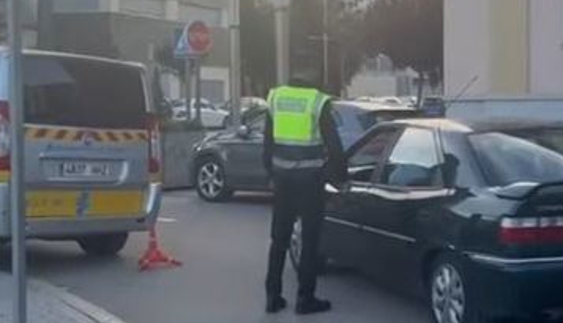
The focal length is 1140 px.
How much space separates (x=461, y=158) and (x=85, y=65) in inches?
165

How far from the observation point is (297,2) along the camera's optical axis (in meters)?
56.2

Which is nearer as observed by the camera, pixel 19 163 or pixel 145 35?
pixel 19 163

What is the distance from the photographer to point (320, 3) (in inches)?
2182

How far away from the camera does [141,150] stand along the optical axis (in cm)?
1068

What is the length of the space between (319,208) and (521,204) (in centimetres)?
198

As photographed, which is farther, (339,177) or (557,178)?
(339,177)

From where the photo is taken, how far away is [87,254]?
11592mm

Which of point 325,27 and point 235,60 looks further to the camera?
point 325,27

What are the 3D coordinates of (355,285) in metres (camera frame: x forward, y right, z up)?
(9.49, 0.62, -1.04)

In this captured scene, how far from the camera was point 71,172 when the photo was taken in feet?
33.2

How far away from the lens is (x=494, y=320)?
7.20m

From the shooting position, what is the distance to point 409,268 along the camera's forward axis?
7810 millimetres

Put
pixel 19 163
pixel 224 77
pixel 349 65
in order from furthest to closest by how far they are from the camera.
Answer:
pixel 224 77 → pixel 349 65 → pixel 19 163

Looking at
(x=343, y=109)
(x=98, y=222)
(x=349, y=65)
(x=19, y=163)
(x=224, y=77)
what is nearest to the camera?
(x=19, y=163)

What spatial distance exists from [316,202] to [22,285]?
2370mm

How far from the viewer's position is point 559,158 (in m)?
7.50

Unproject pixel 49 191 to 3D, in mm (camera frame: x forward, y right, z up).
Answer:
(9959, -1984, -256)

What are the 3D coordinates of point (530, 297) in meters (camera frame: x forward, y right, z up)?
(6.69, 1.48, -0.81)

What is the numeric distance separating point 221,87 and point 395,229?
55.2 meters

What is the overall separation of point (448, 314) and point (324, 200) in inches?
64.1

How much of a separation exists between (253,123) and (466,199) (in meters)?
9.67

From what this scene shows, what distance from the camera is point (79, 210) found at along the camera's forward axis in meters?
10.2
